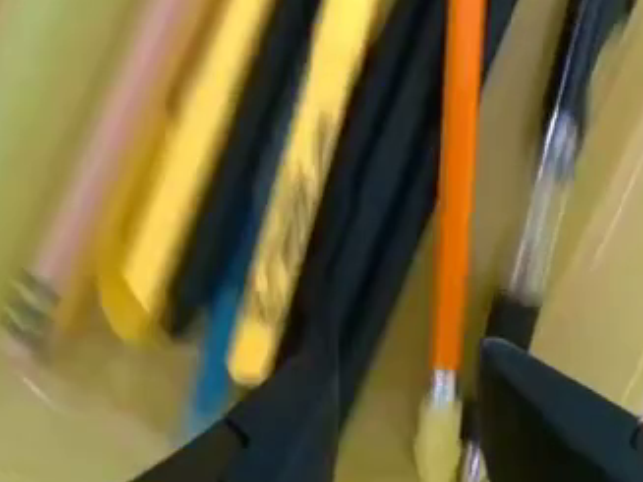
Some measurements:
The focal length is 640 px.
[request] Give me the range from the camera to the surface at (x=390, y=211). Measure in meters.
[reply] 0.150 metres
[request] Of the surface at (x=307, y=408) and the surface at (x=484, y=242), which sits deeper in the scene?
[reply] The surface at (x=484, y=242)
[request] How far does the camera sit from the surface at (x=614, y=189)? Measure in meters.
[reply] 0.163 metres
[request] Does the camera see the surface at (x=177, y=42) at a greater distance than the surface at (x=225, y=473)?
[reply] Yes
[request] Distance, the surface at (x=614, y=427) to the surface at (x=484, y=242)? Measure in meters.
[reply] 0.093 metres
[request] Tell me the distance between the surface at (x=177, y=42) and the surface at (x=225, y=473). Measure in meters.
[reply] 0.122 metres
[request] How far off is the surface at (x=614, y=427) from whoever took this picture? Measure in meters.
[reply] 0.071 metres
